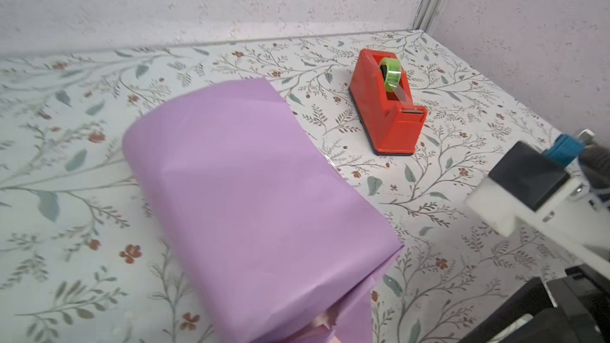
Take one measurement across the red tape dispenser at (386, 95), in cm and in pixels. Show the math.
Physical size ≈ 16.5 cm
Edge pixels: (368, 49), (410, 155)
Size in pixels = √((410 - 368)² + (155 - 49)²) = 114 px
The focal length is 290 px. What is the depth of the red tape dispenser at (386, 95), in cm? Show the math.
Depth = focal length · physical size / size in pixels = 290 · 16.5 / 114 = 42.0 cm
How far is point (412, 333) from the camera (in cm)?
26.3
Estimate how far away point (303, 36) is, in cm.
61.1
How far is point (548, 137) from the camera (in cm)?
54.2
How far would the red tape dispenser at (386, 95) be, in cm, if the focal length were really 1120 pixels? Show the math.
Depth = focal length · physical size / size in pixels = 1120 · 16.5 / 114 = 162.1 cm
